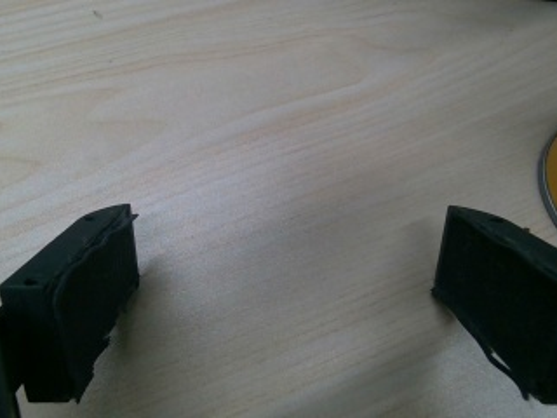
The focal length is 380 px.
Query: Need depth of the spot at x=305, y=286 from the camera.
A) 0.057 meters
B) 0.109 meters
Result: B) 0.109 meters
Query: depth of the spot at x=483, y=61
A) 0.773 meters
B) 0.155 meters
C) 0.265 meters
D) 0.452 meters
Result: B) 0.155 meters
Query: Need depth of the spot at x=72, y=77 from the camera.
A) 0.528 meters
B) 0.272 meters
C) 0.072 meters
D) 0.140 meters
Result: D) 0.140 meters
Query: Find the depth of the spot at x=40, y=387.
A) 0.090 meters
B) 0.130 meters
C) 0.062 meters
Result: C) 0.062 meters
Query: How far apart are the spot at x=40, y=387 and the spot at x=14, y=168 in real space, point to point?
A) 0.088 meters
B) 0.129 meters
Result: A) 0.088 meters
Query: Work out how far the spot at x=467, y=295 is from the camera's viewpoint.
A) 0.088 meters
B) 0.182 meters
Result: A) 0.088 meters
